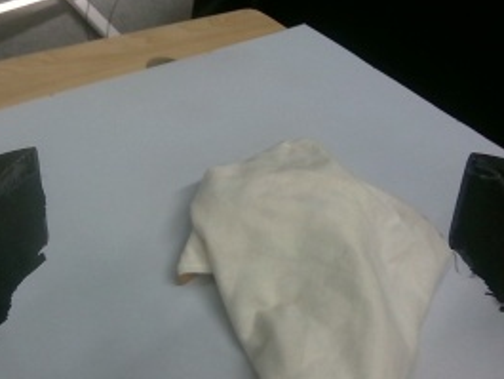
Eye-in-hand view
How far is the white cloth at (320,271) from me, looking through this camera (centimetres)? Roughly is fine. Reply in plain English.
Estimated at 26cm.
